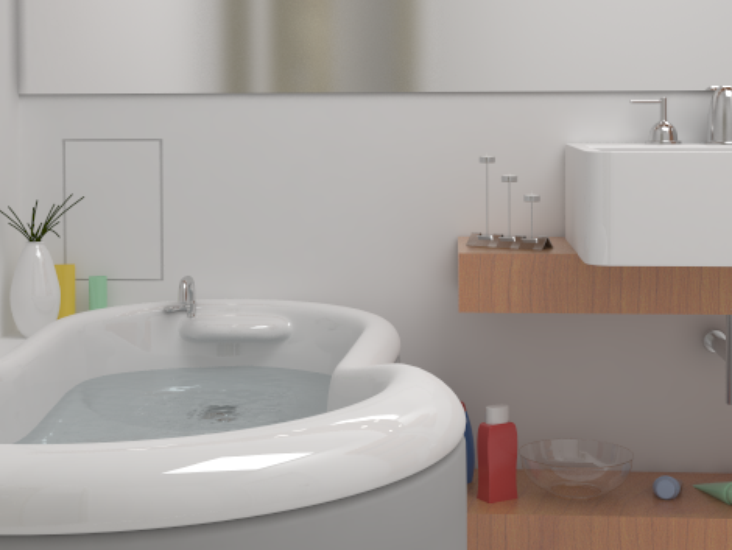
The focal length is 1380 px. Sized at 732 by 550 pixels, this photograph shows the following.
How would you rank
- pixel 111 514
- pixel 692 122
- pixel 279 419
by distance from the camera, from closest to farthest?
1. pixel 111 514
2. pixel 279 419
3. pixel 692 122

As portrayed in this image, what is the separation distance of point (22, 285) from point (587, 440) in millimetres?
1316

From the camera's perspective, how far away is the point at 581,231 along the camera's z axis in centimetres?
275

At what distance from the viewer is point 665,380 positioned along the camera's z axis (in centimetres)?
322

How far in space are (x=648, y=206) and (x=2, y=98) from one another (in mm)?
1470

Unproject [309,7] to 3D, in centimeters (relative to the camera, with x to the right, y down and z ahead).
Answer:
(-13, -62, 315)

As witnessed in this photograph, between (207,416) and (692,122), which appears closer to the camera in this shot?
(207,416)

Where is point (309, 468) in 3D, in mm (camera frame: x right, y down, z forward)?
(-62, 209, 1531)

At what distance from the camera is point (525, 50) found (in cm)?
314

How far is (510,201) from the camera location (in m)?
3.19

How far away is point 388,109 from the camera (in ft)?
10.4

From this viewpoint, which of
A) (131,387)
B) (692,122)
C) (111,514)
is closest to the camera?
(111,514)

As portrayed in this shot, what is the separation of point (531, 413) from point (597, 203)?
0.76 m

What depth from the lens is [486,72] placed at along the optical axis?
3.15 m

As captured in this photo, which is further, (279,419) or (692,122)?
(692,122)

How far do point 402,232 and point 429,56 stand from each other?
0.41 meters

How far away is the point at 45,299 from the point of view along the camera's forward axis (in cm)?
310

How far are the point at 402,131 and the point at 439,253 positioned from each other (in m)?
0.29

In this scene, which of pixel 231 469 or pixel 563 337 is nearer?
pixel 231 469

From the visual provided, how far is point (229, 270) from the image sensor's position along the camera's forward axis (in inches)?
128

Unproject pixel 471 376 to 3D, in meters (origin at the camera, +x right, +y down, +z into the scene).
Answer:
(0.24, 0.23, 3.25)

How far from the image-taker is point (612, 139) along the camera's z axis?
3.16 m

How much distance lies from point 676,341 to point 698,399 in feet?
0.46
